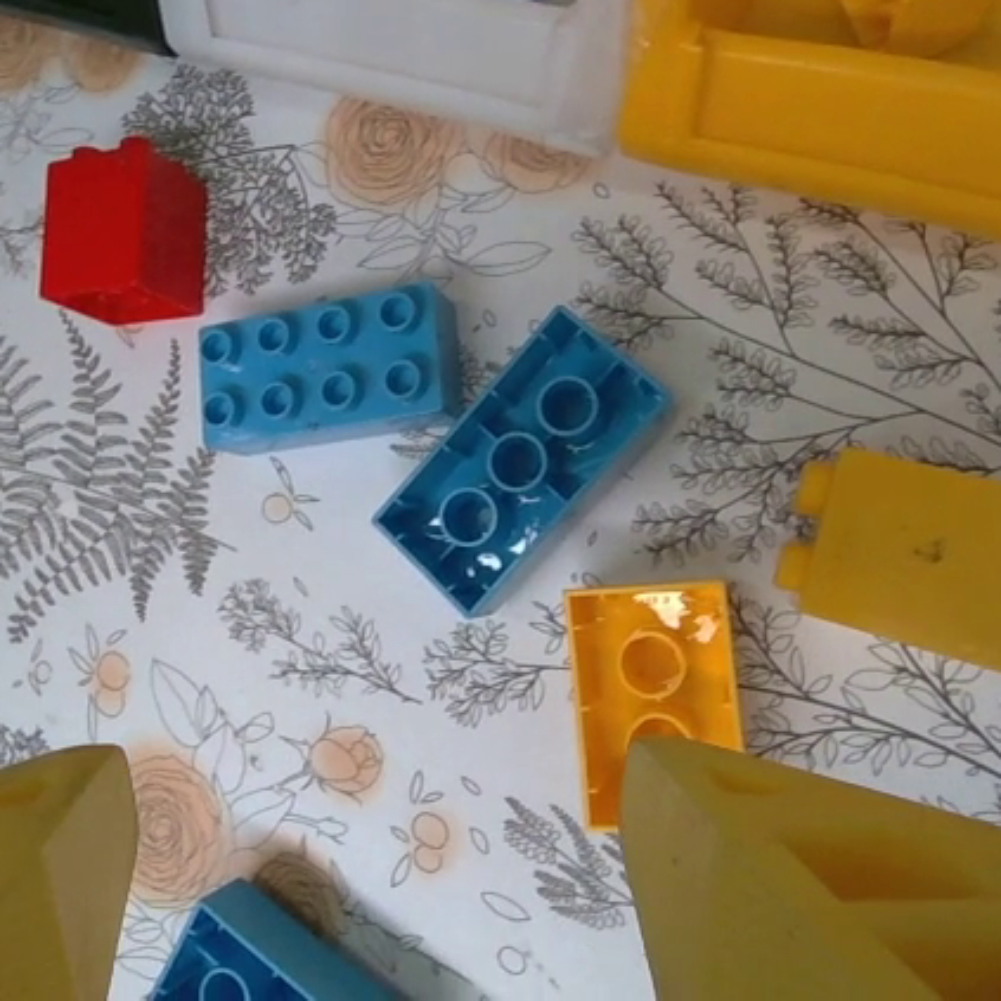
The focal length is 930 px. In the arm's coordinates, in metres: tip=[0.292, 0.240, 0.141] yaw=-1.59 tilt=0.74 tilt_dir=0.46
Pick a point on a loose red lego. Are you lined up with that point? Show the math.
Loose red lego: pixel (124, 233)
Going straight down, the gripper lands at: (570, 699)
Offset right in the picture ≈ -0.104 m
Offset up in the picture ≈ 0.115 m
Picture right, in the arm's axes = (cos(yaw), sin(yaw)) = (cos(-1.59), sin(-1.59)) = (-0.019, -1.000)
Picture up, in the arm's axes = (-sin(yaw), cos(yaw)) = (1.000, -0.019)
Move = offset right × picture right + offset up × picture up = -0.104 × (-0.019, -1.000) + 0.115 × (1.000, -0.019) = (0.117, 0.102) m
Goal = tip + move = (0.292, 0.240) + (0.117, 0.102) = (0.409, 0.342) m
Distance to move = √(0.117² + 0.102²) = 0.155 m
Lined up (within 0.02 m)? 0.155 ≥ 0.02, so no
